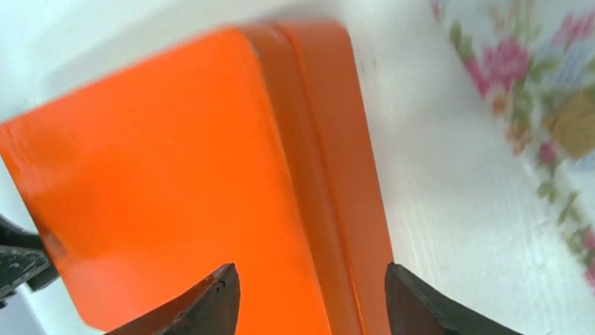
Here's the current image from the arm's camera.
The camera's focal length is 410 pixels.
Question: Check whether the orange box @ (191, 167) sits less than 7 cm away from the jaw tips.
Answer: No.

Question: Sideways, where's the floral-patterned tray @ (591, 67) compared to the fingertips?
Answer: Right by 11.2 cm.

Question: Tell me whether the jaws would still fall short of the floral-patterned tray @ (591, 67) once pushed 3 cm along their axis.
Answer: Yes.

